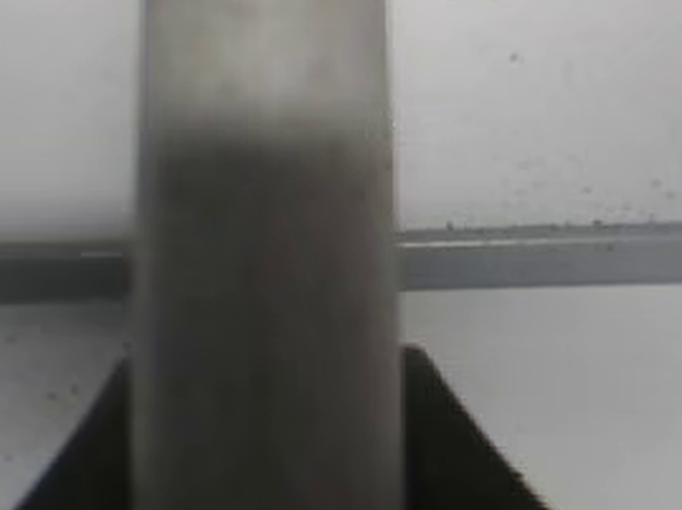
Estimate how far from the lens the grey handle located at (262, 150) is. No need to be exact. Answer: approximately 7 centimeters
how far away is the surface at (117, 44) from the camera in this shot
No need to be exact. Answer: approximately 16 centimeters
Judging from the image, how far is the grey handle located at (262, 150) from the surface at (117, 44)? No need to be exact. Answer: approximately 10 centimeters
Tell me the distance between the camera and the surface at (632, 265). No need to be exact. Answer: approximately 17 centimeters
Tell me how far it is between the surface at (632, 265) and the surface at (528, 161). No need to be exact. Answer: approximately 2 centimeters
